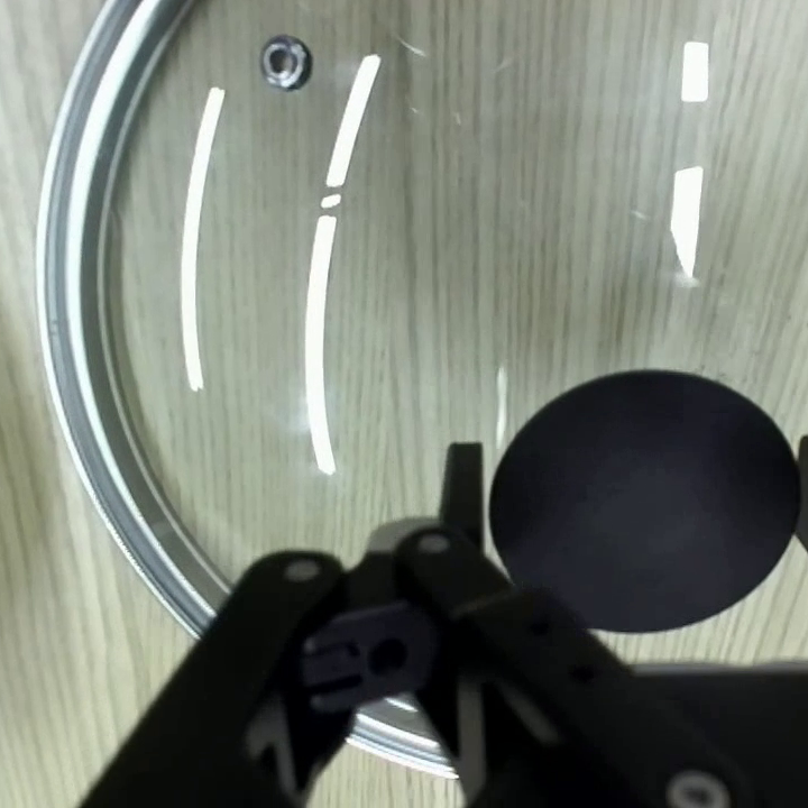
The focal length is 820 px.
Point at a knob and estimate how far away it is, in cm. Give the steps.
Location: (645, 505)
Endpoints: (527, 422), (767, 577)
Span in pixels = sqrt((767 - 527)**2 + (577 - 422)**2) = 286 px
Actual span ~ 5.5 cm
Distance = focal length * actual span / span in pixels = 820 * 5.5 / 286 = 15.8 cm
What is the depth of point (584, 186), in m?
0.193
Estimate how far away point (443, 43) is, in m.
0.181
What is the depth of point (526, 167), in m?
0.192
